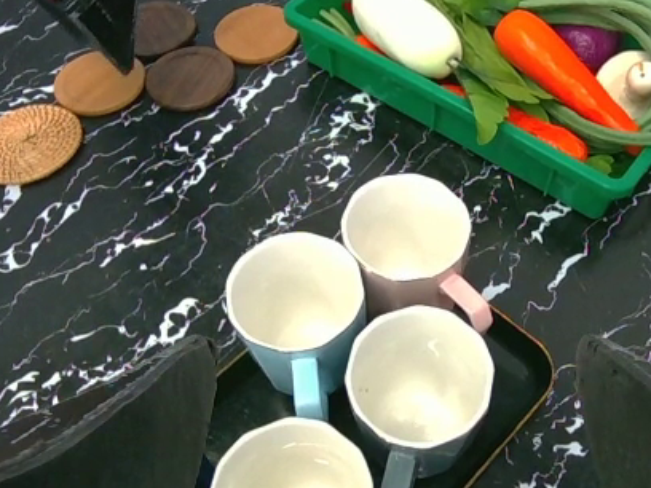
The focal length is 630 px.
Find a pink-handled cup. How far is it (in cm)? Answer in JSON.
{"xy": [407, 227], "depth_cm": 43.3}
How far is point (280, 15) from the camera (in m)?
0.682
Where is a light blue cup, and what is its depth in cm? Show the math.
Location: (294, 291)
Edges: (268, 375), (320, 236)
Size in pixels = sqrt((320 - 268)^2 + (375 - 236)^2) = 148 px
True size: about 9.2 cm
Depth = focal length * true size / size in pixels = 630 * 9.2 / 148 = 39.2 cm
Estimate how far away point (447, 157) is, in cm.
58.5
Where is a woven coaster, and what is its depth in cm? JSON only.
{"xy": [27, 144], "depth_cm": 58.0}
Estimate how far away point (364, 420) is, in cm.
32.8
